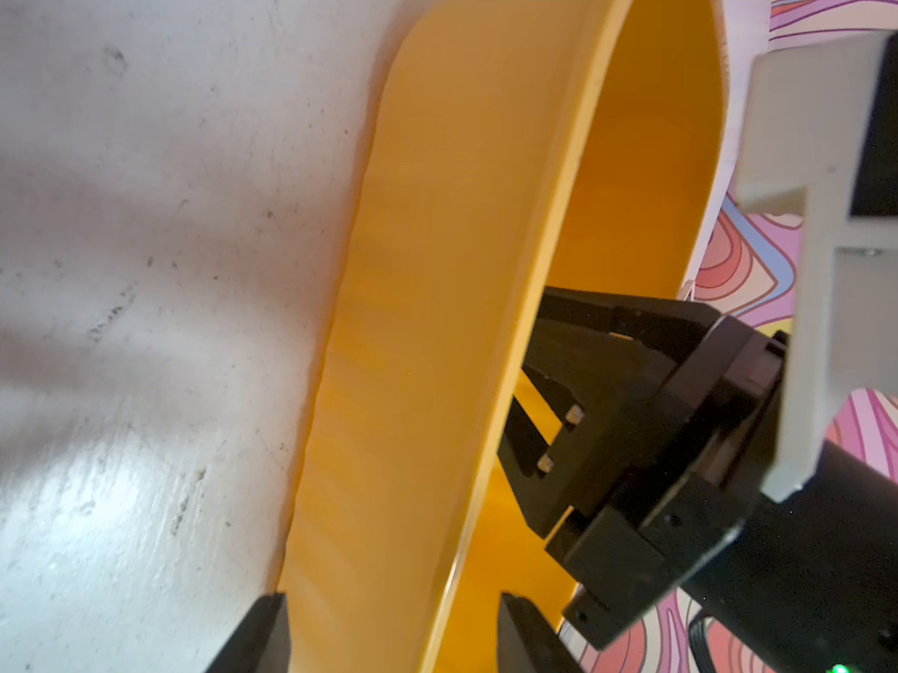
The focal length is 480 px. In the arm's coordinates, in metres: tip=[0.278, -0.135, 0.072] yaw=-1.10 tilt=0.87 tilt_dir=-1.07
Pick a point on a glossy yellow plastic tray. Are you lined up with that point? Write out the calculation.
Glossy yellow plastic tray: pixel (547, 132)
Where the gripper would land if lowered vertically: (219, 484)
Error right in the picture ≈ 0.046 m
Error up in the picture ≈ 0.083 m
Picture right, in the arm's axes = (cos(yaw), sin(yaw)) = (cos(-1.10), sin(-1.10)) = (0.454, -0.891)
Picture up, in the arm's axes = (-sin(yaw), cos(yaw)) = (0.891, 0.454)
Move = error right × picture right + error up × picture up = 0.046 × (0.454, -0.891) + 0.083 × (0.891, 0.454) = (0.095, -0.003) m
Target = tip + move = (0.278, -0.135) + (0.095, -0.003) = (0.373, -0.138) m
Distance to move = √(0.095² + (-0.003)²) = 0.095 m
Lined up (within 0.02 m)? 0.095 ≥ 0.02, so no
